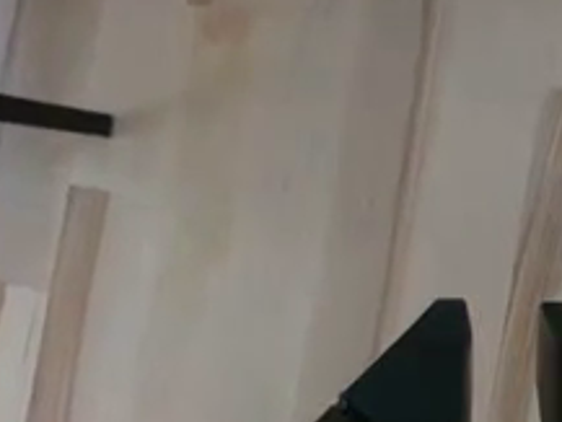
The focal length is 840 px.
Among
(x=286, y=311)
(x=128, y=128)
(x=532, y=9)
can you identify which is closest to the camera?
(x=532, y=9)

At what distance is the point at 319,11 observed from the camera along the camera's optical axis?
1.285 ft

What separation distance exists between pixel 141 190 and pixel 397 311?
13.8 centimetres

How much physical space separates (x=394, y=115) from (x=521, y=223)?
75mm

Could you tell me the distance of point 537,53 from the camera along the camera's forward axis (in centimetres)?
35.5

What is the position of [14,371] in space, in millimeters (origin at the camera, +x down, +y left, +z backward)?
(78, 126, -437)

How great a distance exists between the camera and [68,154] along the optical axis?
1.421 feet

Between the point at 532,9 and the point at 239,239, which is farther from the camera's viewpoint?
the point at 239,239

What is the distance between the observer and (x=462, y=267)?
0.361 meters

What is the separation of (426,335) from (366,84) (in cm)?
29.8

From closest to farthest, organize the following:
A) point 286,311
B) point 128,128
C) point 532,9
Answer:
point 532,9 < point 286,311 < point 128,128

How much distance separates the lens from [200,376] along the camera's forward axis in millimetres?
402

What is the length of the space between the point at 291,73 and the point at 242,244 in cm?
8.3

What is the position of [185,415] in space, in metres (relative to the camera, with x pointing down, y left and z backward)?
(0.095, 0.042, -0.404)

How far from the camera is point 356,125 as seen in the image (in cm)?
38.2

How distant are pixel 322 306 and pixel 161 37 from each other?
6.01 inches

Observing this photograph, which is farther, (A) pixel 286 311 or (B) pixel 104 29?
(B) pixel 104 29

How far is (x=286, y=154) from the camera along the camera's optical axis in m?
0.393

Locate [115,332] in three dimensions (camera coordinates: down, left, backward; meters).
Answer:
(0.058, 0.076, -0.419)

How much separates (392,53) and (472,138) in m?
0.055

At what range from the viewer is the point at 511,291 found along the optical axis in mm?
353

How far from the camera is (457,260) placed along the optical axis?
36.3 centimetres
